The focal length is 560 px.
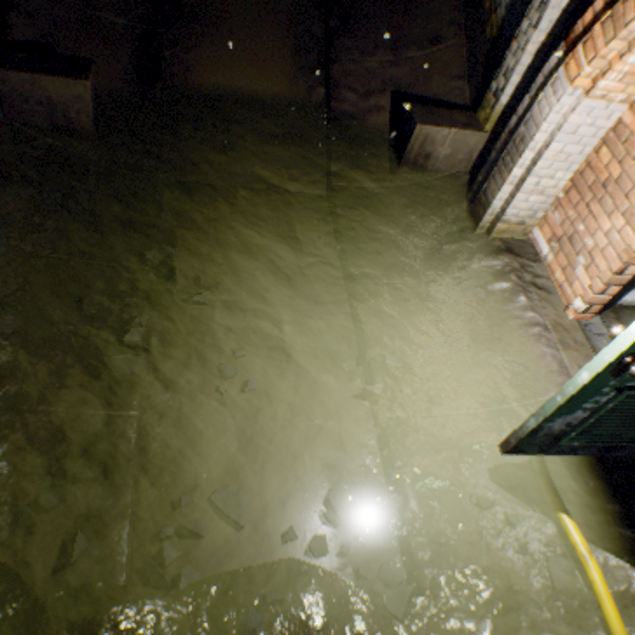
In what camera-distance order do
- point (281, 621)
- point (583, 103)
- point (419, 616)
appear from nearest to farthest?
point (281, 621) < point (419, 616) < point (583, 103)

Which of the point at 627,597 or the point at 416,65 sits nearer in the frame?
the point at 627,597

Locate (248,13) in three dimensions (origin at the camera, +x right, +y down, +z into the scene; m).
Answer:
(-0.72, -3.13, 5.69)

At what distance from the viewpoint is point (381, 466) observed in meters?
3.85

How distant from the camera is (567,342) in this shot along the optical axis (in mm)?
4335

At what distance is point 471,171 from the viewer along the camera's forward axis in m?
5.50

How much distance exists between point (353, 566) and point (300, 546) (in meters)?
0.34

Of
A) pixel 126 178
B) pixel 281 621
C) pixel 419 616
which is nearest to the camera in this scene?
pixel 281 621

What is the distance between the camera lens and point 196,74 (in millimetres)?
5399

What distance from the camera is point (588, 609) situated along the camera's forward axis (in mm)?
3288

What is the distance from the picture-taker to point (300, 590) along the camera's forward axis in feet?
9.73

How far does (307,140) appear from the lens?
220 inches

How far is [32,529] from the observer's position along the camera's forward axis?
2.92 metres

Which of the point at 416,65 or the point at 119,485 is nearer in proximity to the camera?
the point at 119,485

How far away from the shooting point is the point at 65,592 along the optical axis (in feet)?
9.12

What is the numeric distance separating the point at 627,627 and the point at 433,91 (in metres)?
4.79

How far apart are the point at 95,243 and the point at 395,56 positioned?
3.69 metres

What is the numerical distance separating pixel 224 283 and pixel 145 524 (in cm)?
197

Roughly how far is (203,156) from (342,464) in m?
3.19

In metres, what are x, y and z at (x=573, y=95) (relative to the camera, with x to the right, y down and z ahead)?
(1.76, -1.55, 3.95)

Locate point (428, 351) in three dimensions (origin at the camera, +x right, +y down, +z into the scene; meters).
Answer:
(0.84, 0.26, 4.37)

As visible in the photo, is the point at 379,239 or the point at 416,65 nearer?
the point at 379,239

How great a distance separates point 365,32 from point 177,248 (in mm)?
3217
